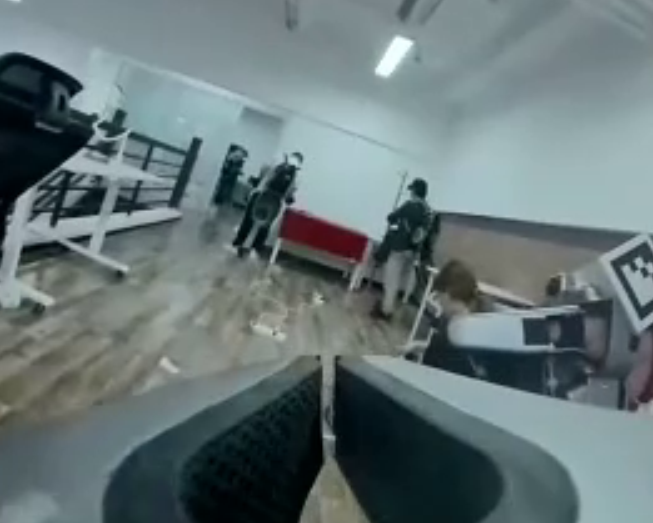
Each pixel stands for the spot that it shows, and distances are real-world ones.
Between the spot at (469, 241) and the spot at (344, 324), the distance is 1.76 m.
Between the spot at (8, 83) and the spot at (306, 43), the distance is 5.10 m.
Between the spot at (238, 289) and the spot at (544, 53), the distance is 3.84 m.
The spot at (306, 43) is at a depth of 4.93 m.
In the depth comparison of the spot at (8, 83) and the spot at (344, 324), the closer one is the spot at (8, 83).
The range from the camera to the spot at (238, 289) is 3.40 m.
